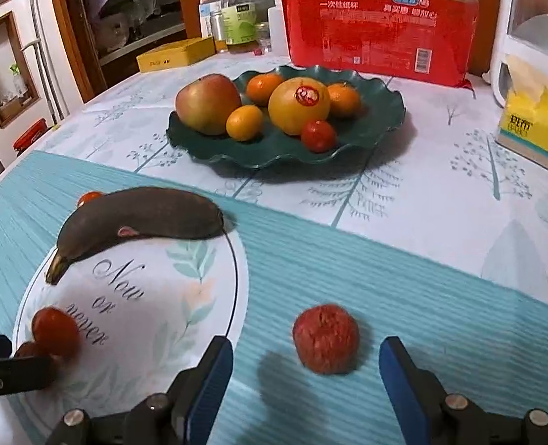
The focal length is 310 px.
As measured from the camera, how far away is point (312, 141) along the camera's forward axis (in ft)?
0.790

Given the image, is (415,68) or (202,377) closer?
(202,377)

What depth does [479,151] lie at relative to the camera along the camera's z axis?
24.9 cm

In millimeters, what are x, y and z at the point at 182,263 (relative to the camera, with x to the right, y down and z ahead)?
(-60, 26, 192)

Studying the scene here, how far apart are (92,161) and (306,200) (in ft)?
0.948

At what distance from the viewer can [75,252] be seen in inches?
7.93

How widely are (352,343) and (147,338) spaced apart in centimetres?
11.5

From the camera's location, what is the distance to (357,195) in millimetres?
216

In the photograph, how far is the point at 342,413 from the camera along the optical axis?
0.114 metres

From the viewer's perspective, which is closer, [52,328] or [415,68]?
[52,328]

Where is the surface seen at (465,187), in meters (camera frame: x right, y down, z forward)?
(0.156, -0.034, 0.212)

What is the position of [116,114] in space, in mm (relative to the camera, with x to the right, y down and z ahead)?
(-268, -189, 443)

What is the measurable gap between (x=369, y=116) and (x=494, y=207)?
0.155 metres

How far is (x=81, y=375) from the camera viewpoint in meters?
0.141

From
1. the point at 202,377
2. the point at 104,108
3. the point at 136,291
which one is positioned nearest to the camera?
the point at 202,377

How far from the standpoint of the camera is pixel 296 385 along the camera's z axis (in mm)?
128

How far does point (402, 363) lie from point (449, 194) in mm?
170

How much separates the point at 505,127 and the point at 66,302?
43.5 centimetres

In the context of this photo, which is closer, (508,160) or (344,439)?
(344,439)

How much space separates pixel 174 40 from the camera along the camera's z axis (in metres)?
1.494

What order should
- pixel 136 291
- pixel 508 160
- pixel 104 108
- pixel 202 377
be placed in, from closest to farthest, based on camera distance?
pixel 202 377 → pixel 136 291 → pixel 508 160 → pixel 104 108

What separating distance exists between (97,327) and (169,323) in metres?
0.056

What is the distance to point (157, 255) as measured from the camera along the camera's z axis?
0.200 metres
